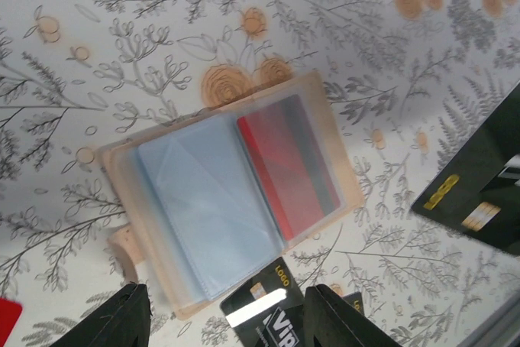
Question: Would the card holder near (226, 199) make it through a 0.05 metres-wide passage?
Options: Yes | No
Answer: No

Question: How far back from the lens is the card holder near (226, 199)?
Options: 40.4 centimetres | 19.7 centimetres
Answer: 19.7 centimetres

